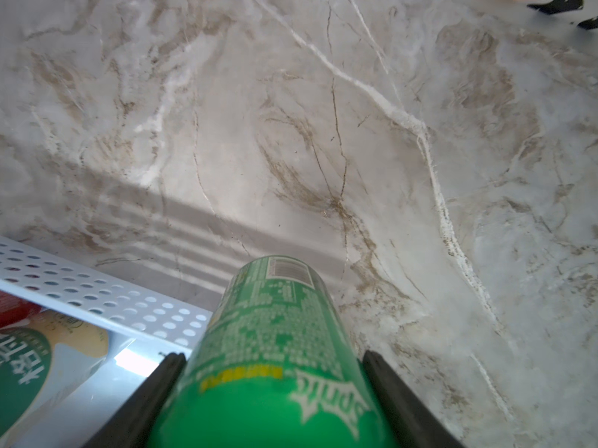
From the lens, the point at (347, 17) is about 23.3 cm away.
From the lens, the point at (168, 139) is about 21.9 cm away.
From the lens, the point at (419, 262) is about 24.3 cm away.
From the lens, the point at (551, 24) is about 25.4 cm away.
From the lens, the point at (568, 168) is about 25.5 cm away.
